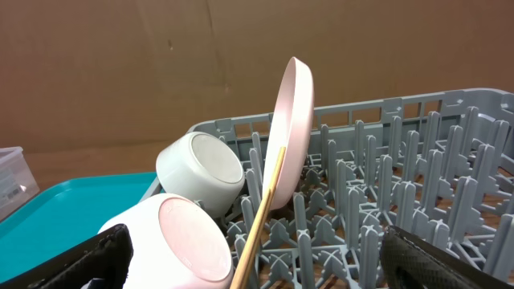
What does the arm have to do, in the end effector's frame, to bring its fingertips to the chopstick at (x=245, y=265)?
left 0.8 centimeters, down 9.7 centimeters, forward 7.2 centimeters
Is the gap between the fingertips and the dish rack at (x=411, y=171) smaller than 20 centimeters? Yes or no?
no
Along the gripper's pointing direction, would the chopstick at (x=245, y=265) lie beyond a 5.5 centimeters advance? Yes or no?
yes
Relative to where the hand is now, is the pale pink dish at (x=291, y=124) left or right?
right
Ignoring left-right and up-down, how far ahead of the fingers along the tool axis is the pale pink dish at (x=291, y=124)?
14.3 centimeters
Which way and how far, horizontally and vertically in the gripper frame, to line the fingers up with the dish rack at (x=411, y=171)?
right 20.8 centimeters, down 10.6 centimeters
